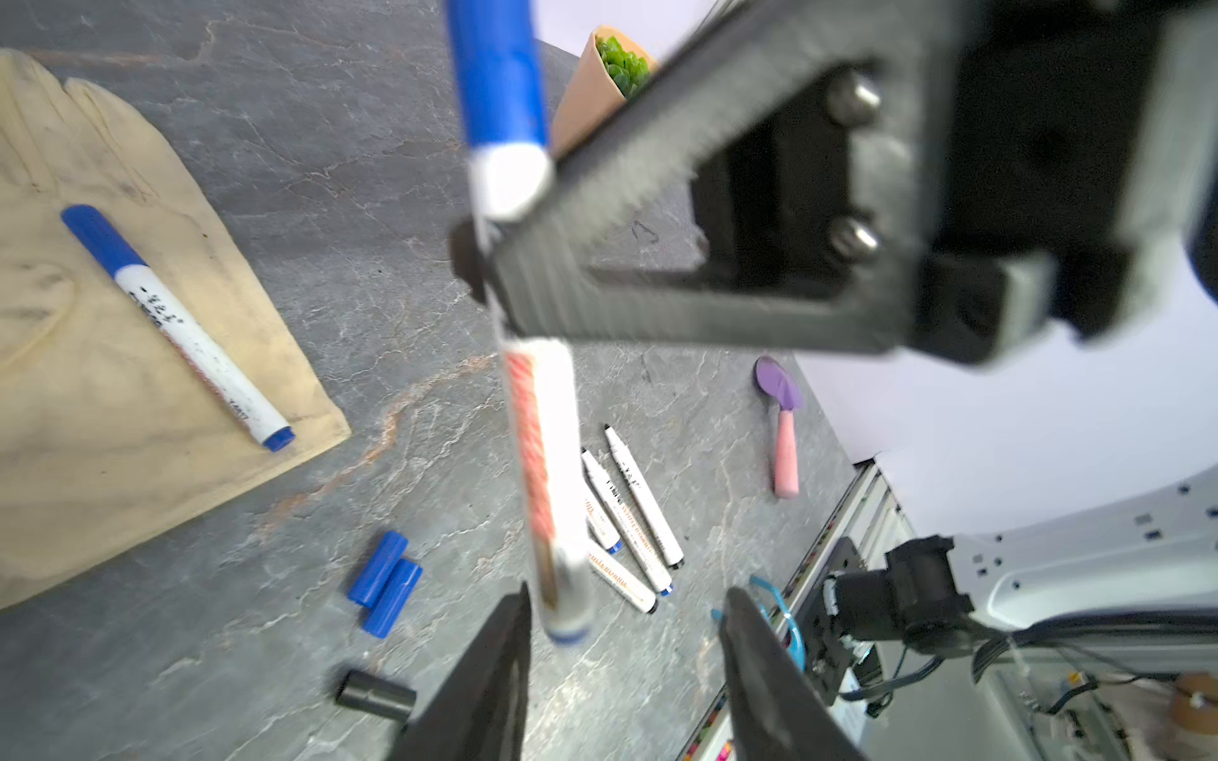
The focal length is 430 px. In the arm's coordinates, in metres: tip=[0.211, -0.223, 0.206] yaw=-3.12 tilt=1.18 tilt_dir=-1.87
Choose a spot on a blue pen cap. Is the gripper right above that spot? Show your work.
Blue pen cap: pixel (399, 585)
Where the gripper would land: (385, 665)
Error right in the picture ~ -0.005 m (measured parallel to the ground, though from here the point appears right of the landing spot)
Error up in the picture ~ 0.032 m
Picture right, in the arm's axes = (cos(yaw), sin(yaw)) = (cos(-3.12), sin(-3.12)) = (-1.000, -0.022)
Picture up, in the arm's axes = (-sin(yaw), cos(yaw)) = (0.022, -1.000)
Move = error right * picture right + error up * picture up = -0.005 * (-1.000, -0.022) + 0.032 * (0.022, -1.000) = (0.006, -0.032) m
New position = tip + move = (0.211, -0.223) + (0.006, -0.032) = (0.217, -0.255) m
Length of the move = sqrt(0.006**2 + (-0.032)**2) = 0.033 m
Lined up (within 0.02 m)? 0.033 >= 0.02, so no
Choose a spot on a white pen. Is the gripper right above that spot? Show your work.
White pen: pixel (623, 458)
Where the gripper would land: (385, 665)
Error right in the picture ~ 0.144 m
Error up in the picture ~ 0.139 m
Picture right, in the arm's axes = (cos(yaw), sin(yaw)) = (cos(-3.12), sin(-3.12)) = (-1.000, -0.022)
Picture up, in the arm's axes = (-sin(yaw), cos(yaw)) = (0.022, -1.000)
Move = error right * picture right + error up * picture up = 0.144 * (-1.000, -0.022) + 0.139 * (0.022, -1.000) = (-0.141, -0.142) m
New position = tip + move = (0.211, -0.223) + (-0.141, -0.142) = (0.070, -0.365) m
Length of the move = sqrt((-0.141)**2 + (-0.142)**2) = 0.200 m
Lined up (within 0.02 m)? 0.200 >= 0.02, so no
